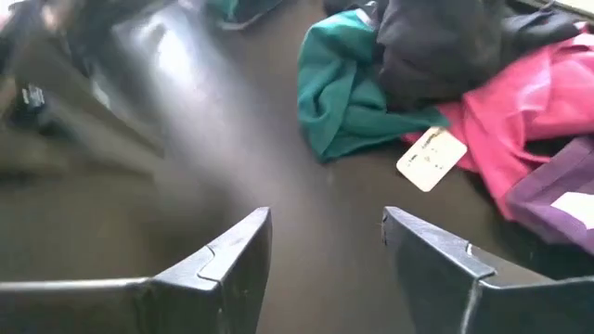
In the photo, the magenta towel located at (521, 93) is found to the right of the gripper.
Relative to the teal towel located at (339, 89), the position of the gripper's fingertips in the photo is lower.
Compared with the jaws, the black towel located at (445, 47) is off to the right.
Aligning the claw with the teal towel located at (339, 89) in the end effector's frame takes 2.1 centimetres to the right and 2.7 centimetres up.
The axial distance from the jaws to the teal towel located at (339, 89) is 17.8 centimetres.
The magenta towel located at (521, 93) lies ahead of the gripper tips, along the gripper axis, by 13.9 centimetres.
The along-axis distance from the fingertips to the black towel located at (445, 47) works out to 14.9 centimetres.
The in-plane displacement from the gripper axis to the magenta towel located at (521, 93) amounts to 15.7 centimetres to the right and 2.9 centimetres up.
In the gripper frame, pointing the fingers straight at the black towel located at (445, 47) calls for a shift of 9.8 centimetres to the right and 6.1 centimetres up.
